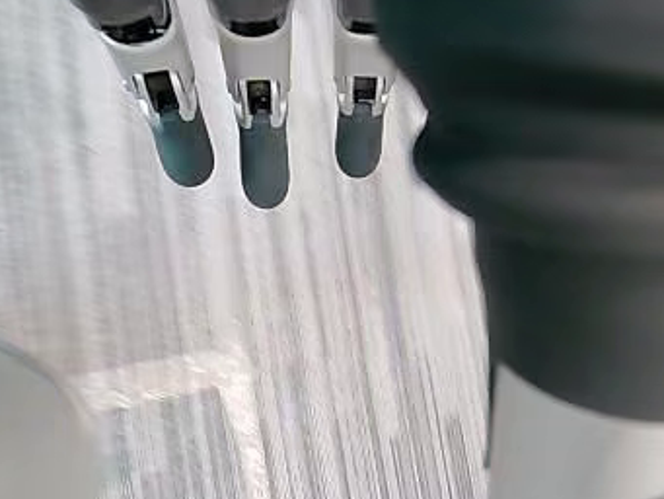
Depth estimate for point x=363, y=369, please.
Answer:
66.3 centimeters.
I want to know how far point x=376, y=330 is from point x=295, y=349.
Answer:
11.4 centimeters.
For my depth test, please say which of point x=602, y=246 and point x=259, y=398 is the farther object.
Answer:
Point x=259, y=398.
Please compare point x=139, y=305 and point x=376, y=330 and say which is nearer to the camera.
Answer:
Point x=139, y=305.
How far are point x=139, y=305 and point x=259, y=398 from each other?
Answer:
15.8 centimeters.
